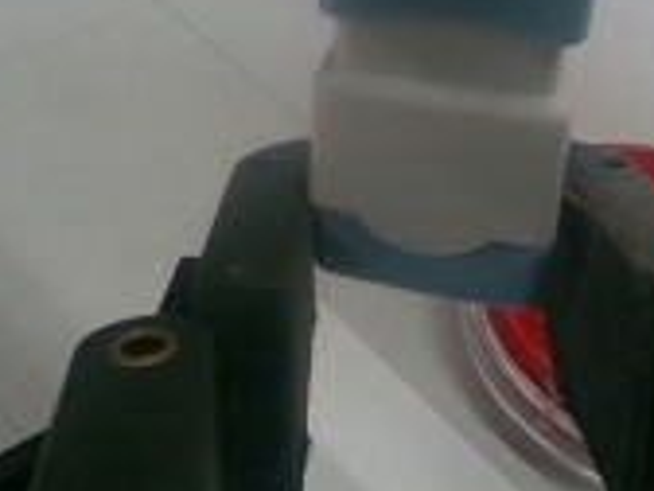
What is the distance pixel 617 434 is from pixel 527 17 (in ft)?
0.13

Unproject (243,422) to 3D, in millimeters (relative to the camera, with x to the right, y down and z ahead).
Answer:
(-7, 15, 76)

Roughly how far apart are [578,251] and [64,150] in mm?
145

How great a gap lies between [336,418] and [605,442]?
0.277 ft

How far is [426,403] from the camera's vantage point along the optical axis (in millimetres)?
162

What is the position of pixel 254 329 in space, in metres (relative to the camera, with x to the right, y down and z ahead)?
(-0.006, 0.007, 0.074)

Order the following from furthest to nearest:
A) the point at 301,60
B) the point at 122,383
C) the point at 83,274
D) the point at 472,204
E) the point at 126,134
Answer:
1. the point at 301,60
2. the point at 126,134
3. the point at 83,274
4. the point at 472,204
5. the point at 122,383

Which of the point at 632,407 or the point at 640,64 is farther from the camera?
the point at 640,64

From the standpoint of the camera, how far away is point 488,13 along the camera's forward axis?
7.8cm

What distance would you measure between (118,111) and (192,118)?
18 millimetres

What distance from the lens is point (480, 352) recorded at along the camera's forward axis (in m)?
0.17

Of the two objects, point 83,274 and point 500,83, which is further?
point 83,274

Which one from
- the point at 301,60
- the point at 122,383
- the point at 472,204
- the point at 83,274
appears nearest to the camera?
the point at 122,383

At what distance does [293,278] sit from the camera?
77mm

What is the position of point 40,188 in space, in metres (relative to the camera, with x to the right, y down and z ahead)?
(-0.064, -0.013, 0.191)

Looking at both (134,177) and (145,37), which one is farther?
(145,37)

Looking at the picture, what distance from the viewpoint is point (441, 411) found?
0.528ft

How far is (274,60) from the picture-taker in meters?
0.23

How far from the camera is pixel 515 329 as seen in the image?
157 millimetres

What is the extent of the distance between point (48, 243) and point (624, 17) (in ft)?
0.57

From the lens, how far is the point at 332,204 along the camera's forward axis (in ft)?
0.30

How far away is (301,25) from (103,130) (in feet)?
0.22

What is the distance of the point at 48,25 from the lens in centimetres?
22.9
